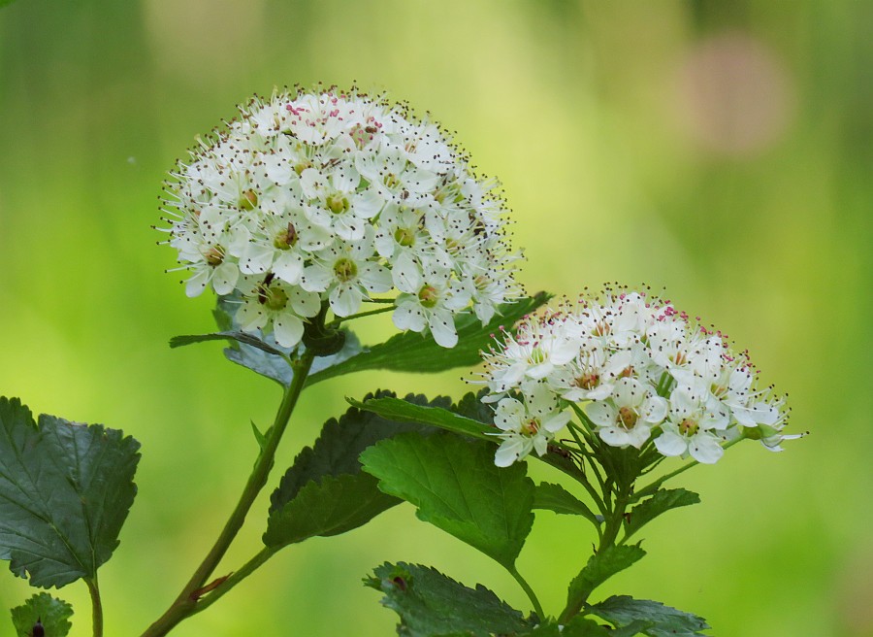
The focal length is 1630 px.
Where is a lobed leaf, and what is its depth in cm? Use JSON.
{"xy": [458, 488], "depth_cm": 19.7}
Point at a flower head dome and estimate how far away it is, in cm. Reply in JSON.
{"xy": [338, 216], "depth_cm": 19.6}
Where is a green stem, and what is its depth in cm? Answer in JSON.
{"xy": [601, 547], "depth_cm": 19.6}
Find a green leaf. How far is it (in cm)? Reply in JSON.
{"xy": [433, 352], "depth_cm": 22.6}
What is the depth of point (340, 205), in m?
0.197
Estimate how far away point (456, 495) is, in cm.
19.7
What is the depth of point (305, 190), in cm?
19.6
